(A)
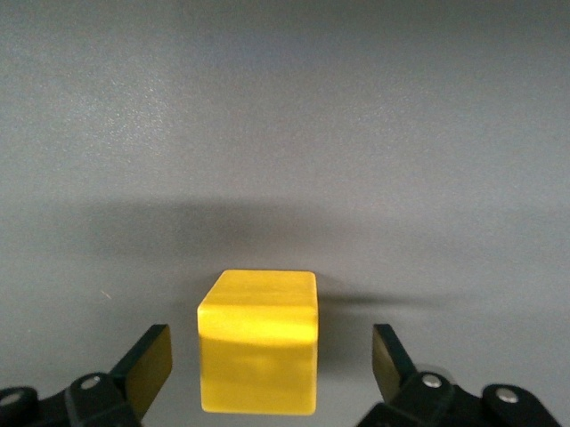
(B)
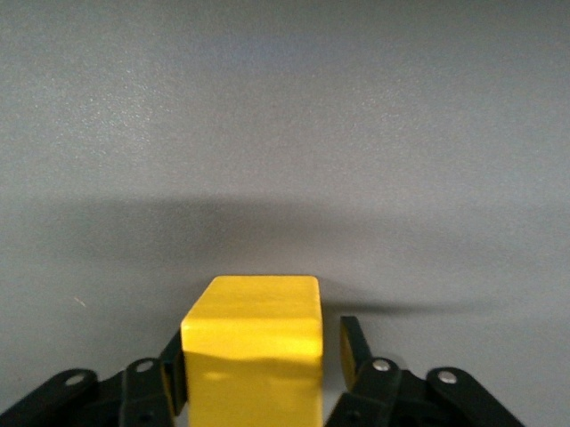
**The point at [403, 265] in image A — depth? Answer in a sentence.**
It's roughly 0.183m from the lens.

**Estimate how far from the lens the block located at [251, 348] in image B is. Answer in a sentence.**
It's about 0.112m away.

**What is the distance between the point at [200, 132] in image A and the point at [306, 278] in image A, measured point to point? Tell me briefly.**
roughly 0.092m

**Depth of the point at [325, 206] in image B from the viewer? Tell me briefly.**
About 0.159m from the camera.

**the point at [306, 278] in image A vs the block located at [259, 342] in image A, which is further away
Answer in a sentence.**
The point at [306, 278] in image A is further away.

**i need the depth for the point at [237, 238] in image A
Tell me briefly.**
About 0.183m from the camera.

